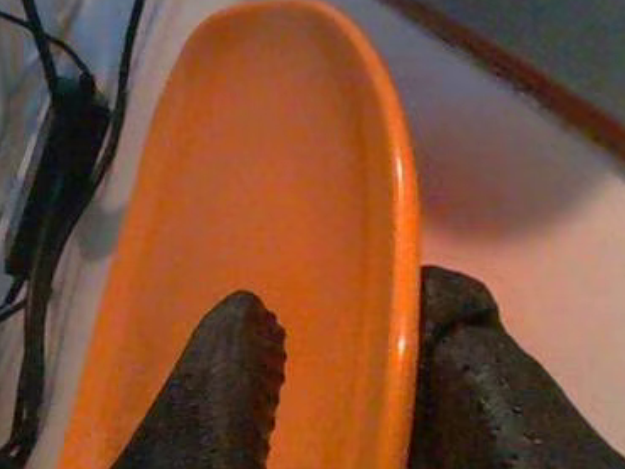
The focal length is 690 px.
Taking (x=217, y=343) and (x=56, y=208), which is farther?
(x=56, y=208)

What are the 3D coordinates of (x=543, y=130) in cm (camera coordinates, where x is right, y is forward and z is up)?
(3.9, 11.9, 1.8)

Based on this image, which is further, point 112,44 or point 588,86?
point 112,44

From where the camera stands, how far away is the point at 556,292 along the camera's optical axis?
106 millimetres

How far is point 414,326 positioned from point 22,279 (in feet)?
1.385

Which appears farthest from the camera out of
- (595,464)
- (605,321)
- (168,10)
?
(168,10)

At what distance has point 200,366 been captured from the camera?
0.078 metres

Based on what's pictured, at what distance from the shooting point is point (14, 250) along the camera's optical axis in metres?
0.430

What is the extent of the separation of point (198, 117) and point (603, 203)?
169 millimetres

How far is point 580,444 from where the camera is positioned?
0.213 ft

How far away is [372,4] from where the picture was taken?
17.8 centimetres

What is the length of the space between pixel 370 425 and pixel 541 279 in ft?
0.152

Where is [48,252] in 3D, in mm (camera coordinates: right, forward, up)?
(-164, 418, -11)

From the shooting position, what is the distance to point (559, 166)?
4.49 inches

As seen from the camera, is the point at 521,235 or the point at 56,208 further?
the point at 56,208

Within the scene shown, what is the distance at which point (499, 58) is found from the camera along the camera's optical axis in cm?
13.2

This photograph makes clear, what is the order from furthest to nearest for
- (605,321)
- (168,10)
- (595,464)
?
(168,10) > (605,321) > (595,464)

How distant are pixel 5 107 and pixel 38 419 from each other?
0.681 ft

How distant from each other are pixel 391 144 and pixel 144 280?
18.6 centimetres

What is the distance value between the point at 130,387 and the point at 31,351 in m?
0.174

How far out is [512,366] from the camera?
2.91 inches

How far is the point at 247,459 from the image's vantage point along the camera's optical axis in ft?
0.218

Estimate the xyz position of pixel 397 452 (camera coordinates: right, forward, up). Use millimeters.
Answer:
(9, 75, -24)
